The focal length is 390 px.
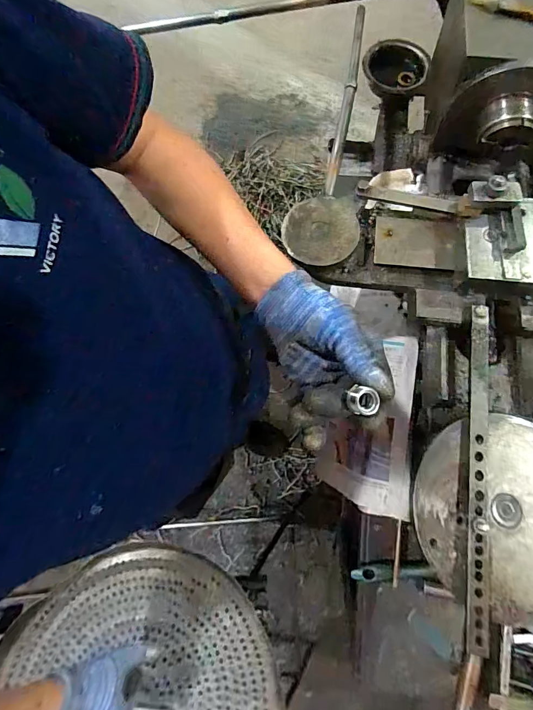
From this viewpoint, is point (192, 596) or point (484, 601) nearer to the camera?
point (484, 601)

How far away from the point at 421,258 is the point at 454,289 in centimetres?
5.6

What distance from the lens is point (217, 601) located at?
652 millimetres

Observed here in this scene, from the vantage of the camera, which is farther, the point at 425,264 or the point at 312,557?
the point at 312,557

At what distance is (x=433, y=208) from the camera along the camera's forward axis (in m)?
0.450

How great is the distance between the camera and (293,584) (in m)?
1.250

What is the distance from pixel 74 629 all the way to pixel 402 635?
439 mm

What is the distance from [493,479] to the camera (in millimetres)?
431

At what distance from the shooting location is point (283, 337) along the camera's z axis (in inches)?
12.48

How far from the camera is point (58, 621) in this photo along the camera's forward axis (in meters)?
0.678

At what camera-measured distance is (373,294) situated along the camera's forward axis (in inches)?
23.82

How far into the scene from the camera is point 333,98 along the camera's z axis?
1.459 m

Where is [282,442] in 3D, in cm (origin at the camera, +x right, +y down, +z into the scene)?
(6.5, 23.2, 127.9)

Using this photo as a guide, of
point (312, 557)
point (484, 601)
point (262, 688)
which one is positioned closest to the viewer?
point (484, 601)

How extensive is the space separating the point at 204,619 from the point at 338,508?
661 millimetres

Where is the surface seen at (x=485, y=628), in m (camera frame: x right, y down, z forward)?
(0.212, 0.245, 0.413)

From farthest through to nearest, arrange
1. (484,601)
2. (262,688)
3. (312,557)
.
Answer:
(312,557) → (262,688) → (484,601)

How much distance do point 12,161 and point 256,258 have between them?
0.584 feet

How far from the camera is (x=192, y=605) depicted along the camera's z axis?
2.159 ft

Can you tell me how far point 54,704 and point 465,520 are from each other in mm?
443

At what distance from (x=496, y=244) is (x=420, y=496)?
29.4cm

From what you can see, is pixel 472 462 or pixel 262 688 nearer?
pixel 472 462

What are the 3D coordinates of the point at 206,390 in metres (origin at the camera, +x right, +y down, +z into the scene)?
(-0.060, 0.027, 0.461)
